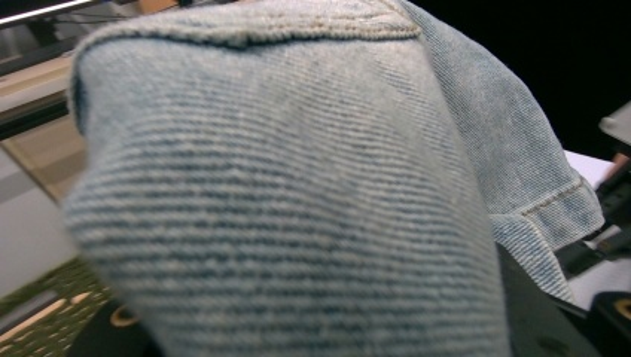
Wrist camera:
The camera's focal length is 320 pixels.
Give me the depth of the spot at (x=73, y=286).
342 mm
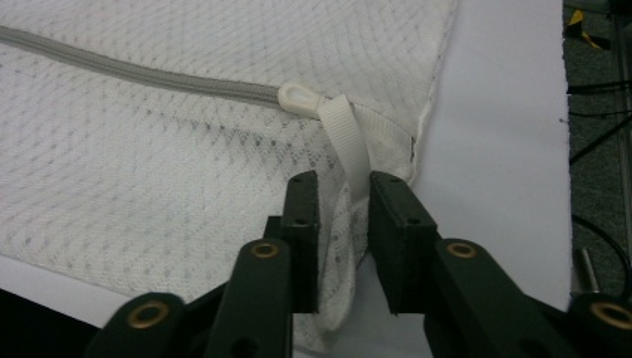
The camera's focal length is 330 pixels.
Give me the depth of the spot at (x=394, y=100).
137 mm
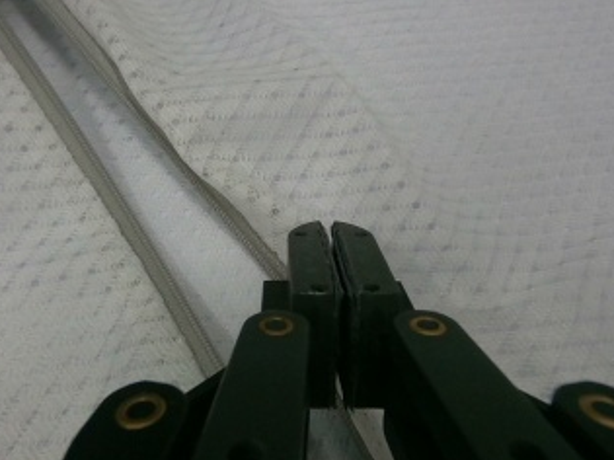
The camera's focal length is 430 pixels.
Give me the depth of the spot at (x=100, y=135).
130 mm
